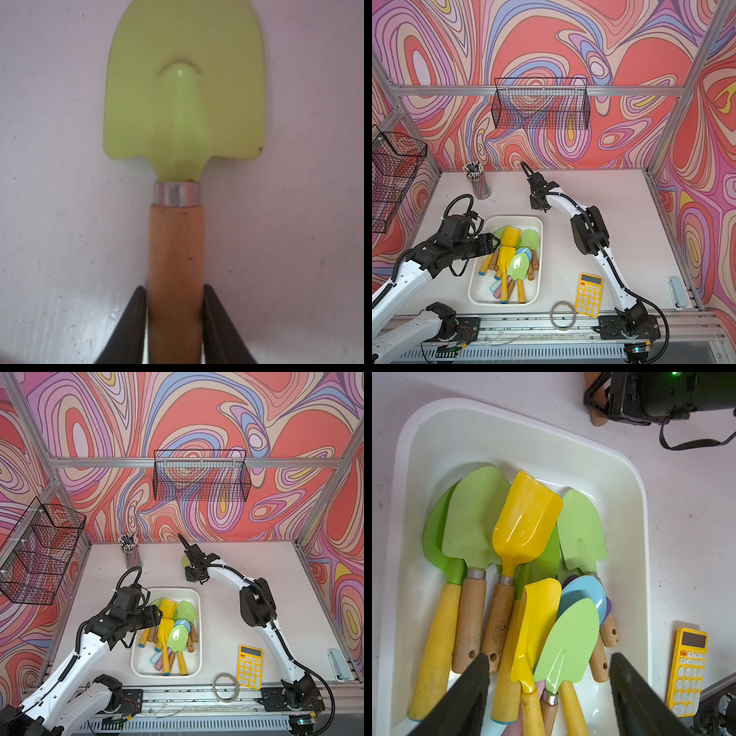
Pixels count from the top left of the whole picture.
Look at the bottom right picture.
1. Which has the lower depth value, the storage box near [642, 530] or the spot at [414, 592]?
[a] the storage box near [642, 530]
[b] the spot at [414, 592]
[b] the spot at [414, 592]
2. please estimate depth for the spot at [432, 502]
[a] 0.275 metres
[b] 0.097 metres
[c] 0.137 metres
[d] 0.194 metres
[d] 0.194 metres
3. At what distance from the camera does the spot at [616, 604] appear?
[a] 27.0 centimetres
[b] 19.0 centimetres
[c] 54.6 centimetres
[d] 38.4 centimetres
[a] 27.0 centimetres
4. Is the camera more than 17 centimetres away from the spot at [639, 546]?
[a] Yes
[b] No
[a] Yes
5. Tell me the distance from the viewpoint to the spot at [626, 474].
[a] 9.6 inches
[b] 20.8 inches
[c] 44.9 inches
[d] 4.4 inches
[a] 9.6 inches
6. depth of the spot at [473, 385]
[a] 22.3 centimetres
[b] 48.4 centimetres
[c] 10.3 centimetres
[a] 22.3 centimetres
